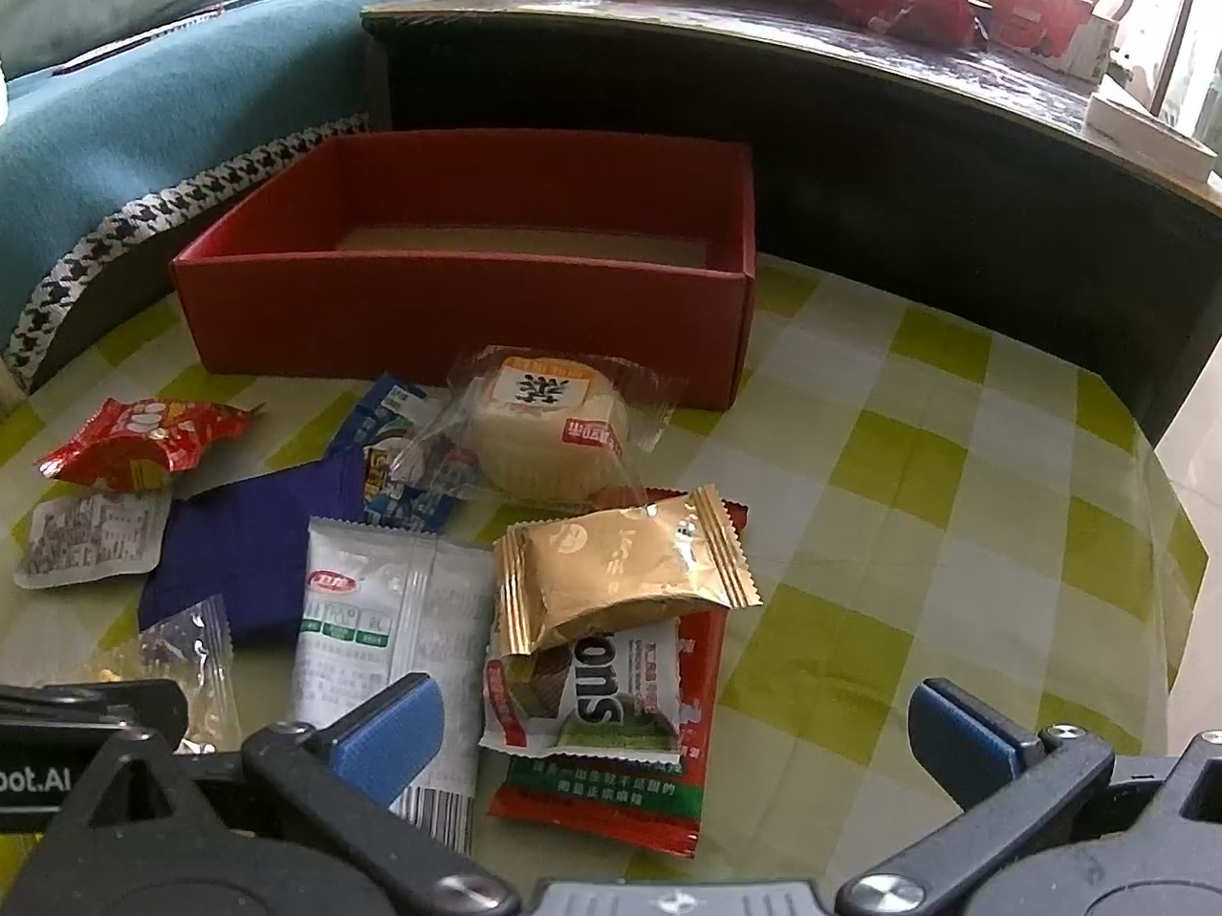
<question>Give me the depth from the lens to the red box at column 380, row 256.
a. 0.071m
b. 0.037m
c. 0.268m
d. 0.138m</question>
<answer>c.</answer>
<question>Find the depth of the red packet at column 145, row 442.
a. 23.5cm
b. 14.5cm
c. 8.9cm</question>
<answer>a.</answer>
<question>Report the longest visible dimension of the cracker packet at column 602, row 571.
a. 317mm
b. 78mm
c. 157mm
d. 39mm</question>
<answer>b.</answer>
